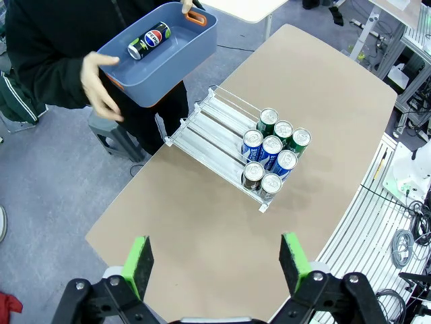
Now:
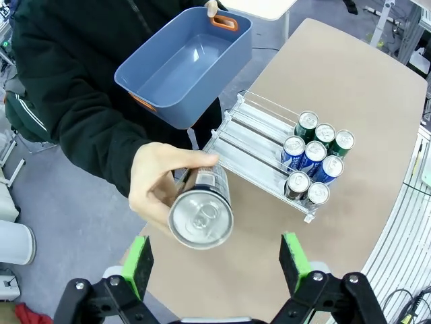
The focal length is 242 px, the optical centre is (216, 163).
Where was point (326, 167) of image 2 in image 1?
[281, 160]
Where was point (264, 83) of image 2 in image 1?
[235, 80]
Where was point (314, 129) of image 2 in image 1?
[273, 125]
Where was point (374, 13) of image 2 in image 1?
[359, 26]
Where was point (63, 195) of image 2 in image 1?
[37, 176]
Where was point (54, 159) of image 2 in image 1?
[31, 140]
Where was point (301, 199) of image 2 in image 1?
[257, 189]
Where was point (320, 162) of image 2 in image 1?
[276, 155]
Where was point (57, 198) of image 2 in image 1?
[31, 178]
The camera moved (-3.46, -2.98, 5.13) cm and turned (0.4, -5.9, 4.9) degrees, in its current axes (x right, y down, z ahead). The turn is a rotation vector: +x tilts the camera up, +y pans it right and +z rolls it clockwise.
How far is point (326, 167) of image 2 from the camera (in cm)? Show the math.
Match in image 1: (281, 160)
Lens distortion: too large to triangulate
Estimated depth ≈ 51.9 cm
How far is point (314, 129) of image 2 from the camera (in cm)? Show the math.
Match in image 1: (273, 125)
Lens distortion: too large to triangulate
Estimated depth ≈ 56.5 cm
